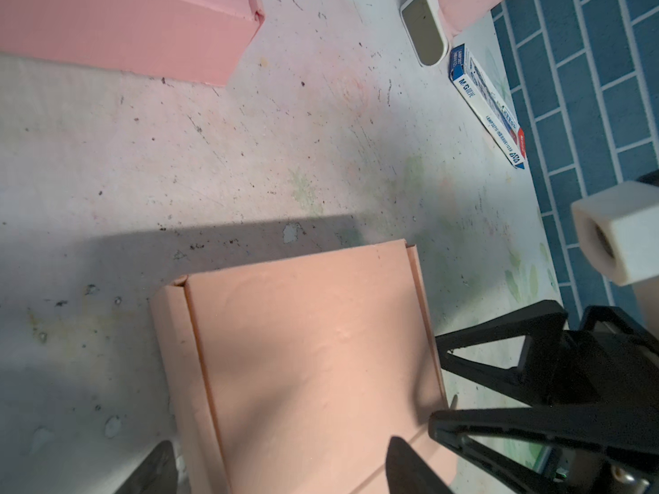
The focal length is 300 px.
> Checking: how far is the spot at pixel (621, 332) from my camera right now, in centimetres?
Around 19cm.
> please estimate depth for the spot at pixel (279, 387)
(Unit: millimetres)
Around 113mm.
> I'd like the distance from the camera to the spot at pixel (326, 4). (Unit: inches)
Around 11in.
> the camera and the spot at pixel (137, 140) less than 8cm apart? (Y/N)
N.
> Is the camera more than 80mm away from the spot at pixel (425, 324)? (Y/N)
Y.
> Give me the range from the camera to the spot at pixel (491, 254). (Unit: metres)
Around 0.41m.
